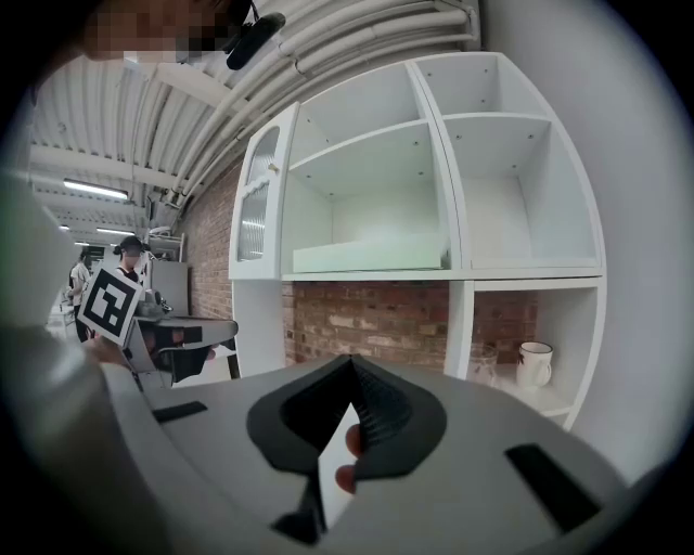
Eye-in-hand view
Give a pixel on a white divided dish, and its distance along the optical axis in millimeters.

Not in frame.

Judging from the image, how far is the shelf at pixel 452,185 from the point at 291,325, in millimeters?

878 mm.

